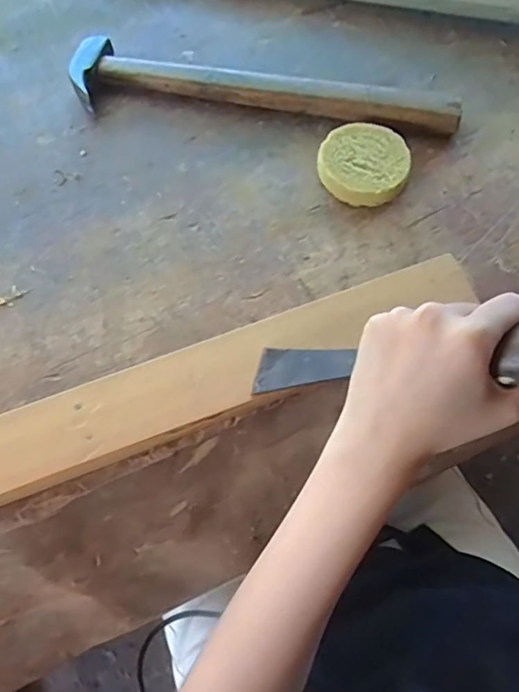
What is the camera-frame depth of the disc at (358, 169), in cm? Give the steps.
Opposite edges: (316, 164), (411, 164)
True span parallel to the image plane ≈ 8.4 cm
Span in pixels = 411 − 316 = 95 px
Focal length ≈ 530 px
Depth = focal length × true span / span in pixels = 530 × 8.4 / 95 = 46.9 cm
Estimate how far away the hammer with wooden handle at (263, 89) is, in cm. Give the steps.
Opposite edges: (67, 72), (451, 97)
True span parallel to the image plane ≈ 36.1 cm
Span in pixels = √((451 − 67)² + (97 − 72)²) = 385 px
Depth = focal length × true span / span in pixels = 530 × 36.1 / 385 = 49.7 cm
